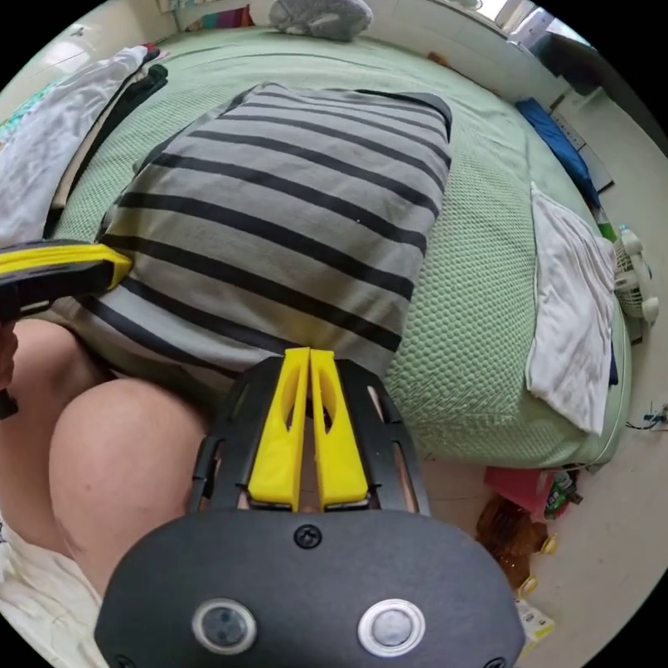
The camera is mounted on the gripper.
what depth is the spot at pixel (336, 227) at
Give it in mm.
132 millimetres
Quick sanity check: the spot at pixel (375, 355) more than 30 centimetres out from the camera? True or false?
false
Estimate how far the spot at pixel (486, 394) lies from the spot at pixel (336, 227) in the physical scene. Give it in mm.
182 millimetres
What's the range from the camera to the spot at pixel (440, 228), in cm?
19.3 centimetres
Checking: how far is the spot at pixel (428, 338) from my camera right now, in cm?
16.8 centimetres
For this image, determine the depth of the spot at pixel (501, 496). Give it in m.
0.616 metres
